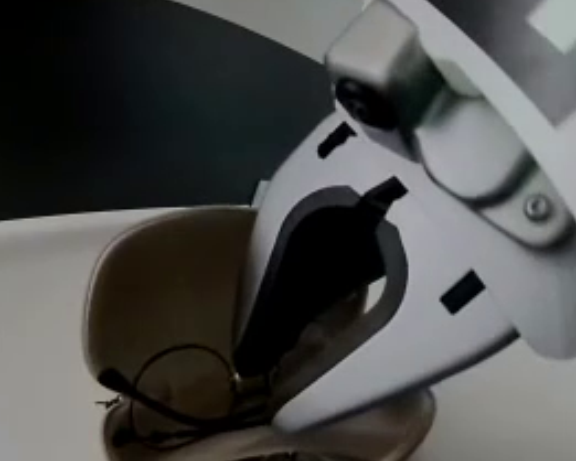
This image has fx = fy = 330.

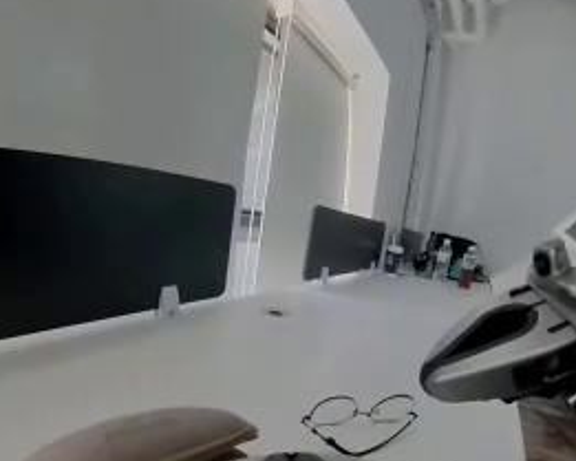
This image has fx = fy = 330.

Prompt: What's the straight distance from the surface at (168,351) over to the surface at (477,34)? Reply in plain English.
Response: Approximately 143.8 inches.

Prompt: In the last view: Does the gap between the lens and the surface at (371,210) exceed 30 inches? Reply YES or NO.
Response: YES

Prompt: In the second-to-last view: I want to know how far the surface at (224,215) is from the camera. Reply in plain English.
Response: Looks like 5.8 inches.

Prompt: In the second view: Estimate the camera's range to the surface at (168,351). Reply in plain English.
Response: 17.0 inches from the camera.

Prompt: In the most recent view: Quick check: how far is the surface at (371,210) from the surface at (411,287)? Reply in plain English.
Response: Close to 21.4 inches.

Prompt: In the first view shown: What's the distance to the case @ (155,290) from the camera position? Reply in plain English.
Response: It's about 5.4 inches away.

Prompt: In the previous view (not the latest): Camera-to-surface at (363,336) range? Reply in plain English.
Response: It's roughly 4.3 inches from the lens.

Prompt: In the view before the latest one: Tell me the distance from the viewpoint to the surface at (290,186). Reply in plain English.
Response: Depth: 5.2 inches.

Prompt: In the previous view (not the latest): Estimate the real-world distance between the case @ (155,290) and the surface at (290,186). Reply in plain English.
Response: Looks like 2.8 inches.

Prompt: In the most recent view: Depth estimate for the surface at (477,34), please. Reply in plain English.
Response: Estimated at 108.3 inches.

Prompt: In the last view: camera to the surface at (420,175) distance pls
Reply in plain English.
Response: That's 106.7 inches.

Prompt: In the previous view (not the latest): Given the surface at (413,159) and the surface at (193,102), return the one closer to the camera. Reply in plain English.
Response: I'd say the surface at (413,159).

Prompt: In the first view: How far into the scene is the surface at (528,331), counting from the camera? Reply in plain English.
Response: 3.0 inches, roughly.

